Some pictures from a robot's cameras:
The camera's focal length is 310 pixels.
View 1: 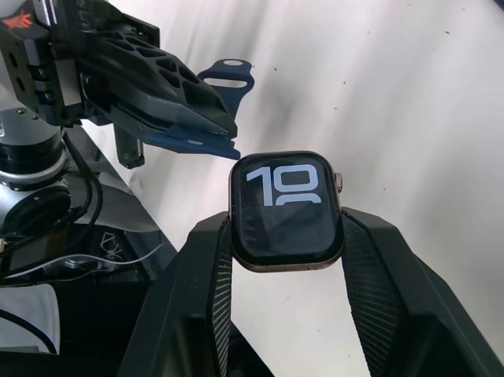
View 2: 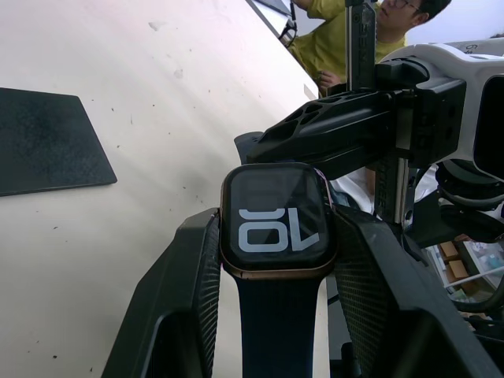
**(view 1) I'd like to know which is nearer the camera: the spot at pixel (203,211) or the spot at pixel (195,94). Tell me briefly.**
Should be the spot at pixel (195,94).

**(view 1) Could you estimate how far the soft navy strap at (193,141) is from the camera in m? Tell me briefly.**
Somewhere near 0.116 m.

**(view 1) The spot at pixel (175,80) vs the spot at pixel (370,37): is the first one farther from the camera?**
no

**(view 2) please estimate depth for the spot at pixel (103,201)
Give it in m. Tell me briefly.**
0.157 m.

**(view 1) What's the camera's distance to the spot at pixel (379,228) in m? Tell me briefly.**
0.077 m from the camera.

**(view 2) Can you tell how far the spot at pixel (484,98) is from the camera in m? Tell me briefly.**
Roughly 0.124 m from the viewpoint.

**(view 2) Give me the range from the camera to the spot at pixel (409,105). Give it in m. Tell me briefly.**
Depth: 0.124 m.

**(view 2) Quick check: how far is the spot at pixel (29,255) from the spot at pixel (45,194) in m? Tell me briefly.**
I get 0.030 m.

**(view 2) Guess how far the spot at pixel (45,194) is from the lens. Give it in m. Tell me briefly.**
It's about 0.138 m away.

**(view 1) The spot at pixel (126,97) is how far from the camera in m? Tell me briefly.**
Its depth is about 0.121 m.

